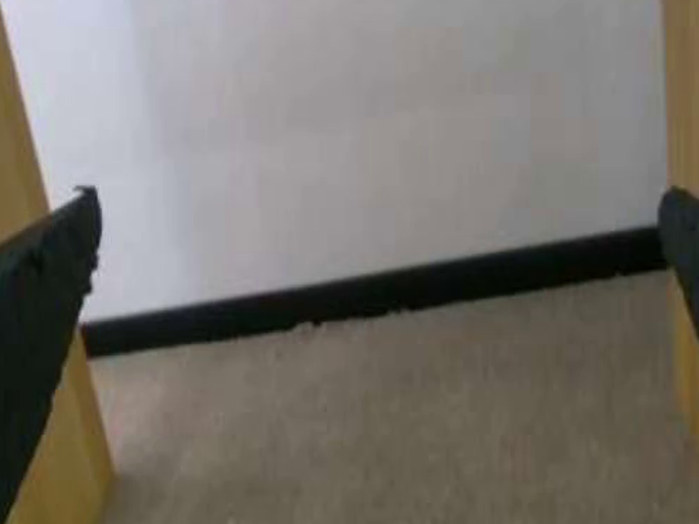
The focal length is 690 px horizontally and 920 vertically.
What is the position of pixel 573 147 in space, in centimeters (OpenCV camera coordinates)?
(28.7, -11.1, 88.8)

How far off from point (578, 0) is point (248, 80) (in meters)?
0.43

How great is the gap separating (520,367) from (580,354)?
0.07 m

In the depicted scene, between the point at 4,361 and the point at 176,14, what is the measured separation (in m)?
0.88

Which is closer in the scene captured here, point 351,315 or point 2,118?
point 2,118

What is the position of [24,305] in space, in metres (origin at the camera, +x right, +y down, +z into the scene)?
(-0.045, 0.004, 0.094)

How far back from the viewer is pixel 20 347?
0.09 meters

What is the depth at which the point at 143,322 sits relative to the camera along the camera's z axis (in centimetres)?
105.4

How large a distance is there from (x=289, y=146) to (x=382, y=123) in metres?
0.13

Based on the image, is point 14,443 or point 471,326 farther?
point 471,326

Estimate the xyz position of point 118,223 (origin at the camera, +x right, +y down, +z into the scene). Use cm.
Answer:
(-34.6, -4.4, 101.7)

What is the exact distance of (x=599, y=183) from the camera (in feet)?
2.94

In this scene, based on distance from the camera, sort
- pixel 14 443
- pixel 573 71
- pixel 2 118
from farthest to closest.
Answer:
pixel 573 71 > pixel 2 118 > pixel 14 443

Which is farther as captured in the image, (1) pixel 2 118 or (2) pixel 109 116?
(2) pixel 109 116

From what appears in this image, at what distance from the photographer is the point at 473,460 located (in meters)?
0.71

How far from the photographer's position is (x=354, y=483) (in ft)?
2.35

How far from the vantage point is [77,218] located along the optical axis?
0.374 ft

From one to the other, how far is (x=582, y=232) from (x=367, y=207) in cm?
28.6

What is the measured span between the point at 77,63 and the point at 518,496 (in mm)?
718

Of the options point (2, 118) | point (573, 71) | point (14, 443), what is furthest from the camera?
point (573, 71)

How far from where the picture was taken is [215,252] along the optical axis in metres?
1.01

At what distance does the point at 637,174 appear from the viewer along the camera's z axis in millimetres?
885

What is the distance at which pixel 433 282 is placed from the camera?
37.91 inches
